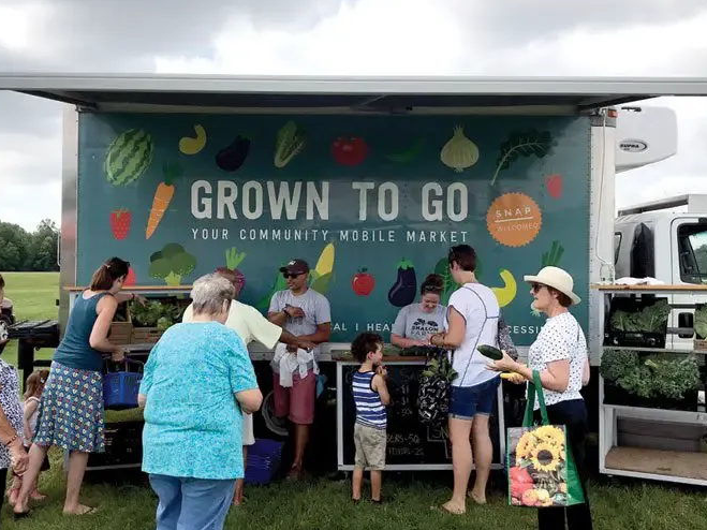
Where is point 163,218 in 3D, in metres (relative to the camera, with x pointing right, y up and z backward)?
(-1.47, 0.36, -5.09)

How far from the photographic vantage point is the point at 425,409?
4.52m

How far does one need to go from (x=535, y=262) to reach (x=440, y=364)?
123cm

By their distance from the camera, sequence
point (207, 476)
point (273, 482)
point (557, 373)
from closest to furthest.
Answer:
point (207, 476), point (557, 373), point (273, 482)

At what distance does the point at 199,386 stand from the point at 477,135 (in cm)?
329

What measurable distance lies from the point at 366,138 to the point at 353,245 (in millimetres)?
829

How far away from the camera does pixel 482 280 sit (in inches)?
201

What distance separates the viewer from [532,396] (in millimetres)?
3373

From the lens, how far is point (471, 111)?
5.06m

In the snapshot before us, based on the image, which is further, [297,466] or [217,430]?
[297,466]

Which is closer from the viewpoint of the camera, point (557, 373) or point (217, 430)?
point (217, 430)

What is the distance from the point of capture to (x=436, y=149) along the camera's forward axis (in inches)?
201

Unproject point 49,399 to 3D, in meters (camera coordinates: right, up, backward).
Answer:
(-1.93, -0.85, -4.21)

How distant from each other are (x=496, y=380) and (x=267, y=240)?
2002 mm

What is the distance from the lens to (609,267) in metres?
5.15

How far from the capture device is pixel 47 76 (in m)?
4.06

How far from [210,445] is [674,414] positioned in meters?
4.17

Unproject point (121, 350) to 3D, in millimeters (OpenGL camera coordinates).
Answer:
(-1619, -594, -4626)

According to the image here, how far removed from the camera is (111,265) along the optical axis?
4231 millimetres

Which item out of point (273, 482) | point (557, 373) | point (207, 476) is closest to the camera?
point (207, 476)

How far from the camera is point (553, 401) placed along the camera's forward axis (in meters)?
3.34

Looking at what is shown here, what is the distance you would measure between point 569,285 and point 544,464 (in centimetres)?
88

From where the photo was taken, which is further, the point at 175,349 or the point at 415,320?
the point at 415,320
